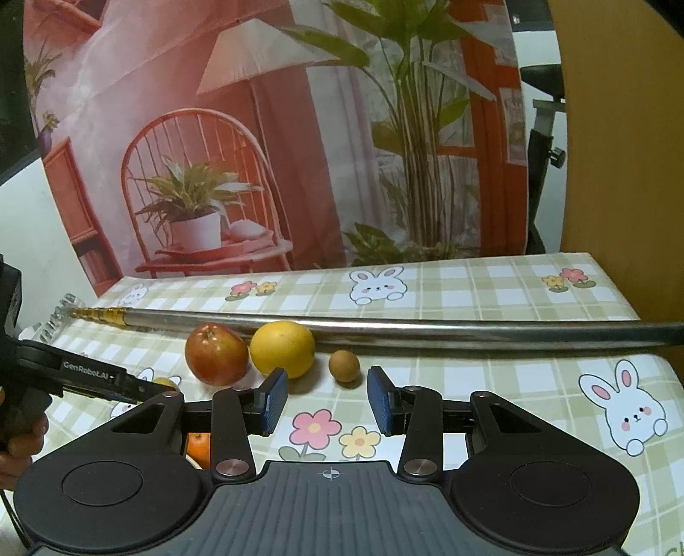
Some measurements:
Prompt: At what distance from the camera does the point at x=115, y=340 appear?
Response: About 16.1 in

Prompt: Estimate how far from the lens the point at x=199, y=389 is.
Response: About 11.8 in

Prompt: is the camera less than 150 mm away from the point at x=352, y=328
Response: No

